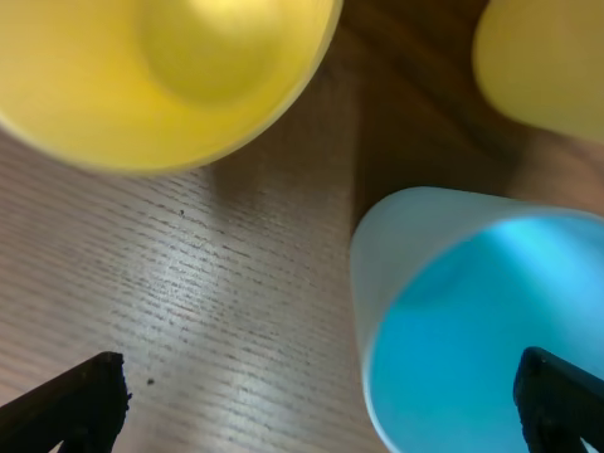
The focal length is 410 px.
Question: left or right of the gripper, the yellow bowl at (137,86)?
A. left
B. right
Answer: A

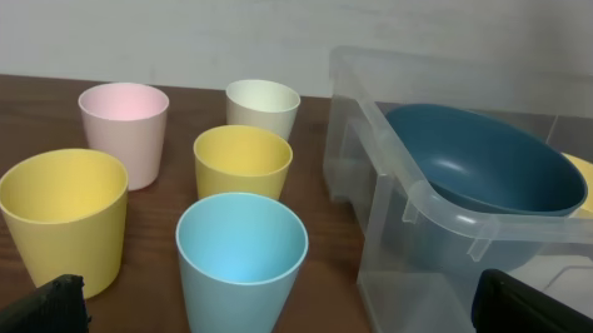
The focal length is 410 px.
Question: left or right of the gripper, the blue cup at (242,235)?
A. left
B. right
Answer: A

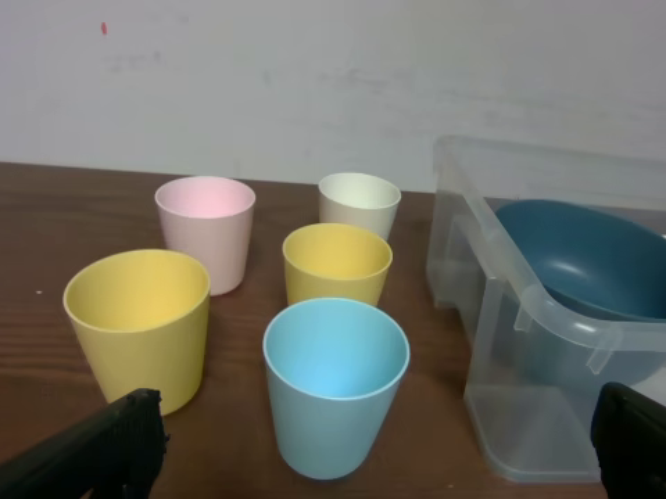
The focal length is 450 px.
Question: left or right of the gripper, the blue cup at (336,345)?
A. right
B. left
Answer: B

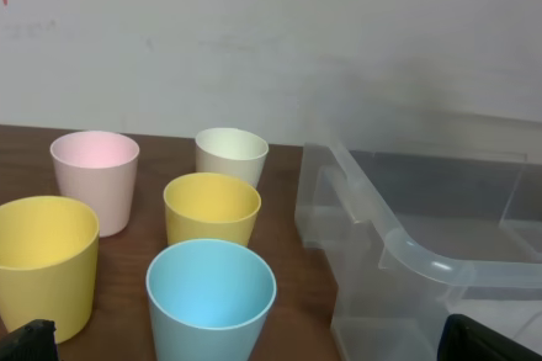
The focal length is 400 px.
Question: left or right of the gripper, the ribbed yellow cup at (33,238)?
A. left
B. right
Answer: A

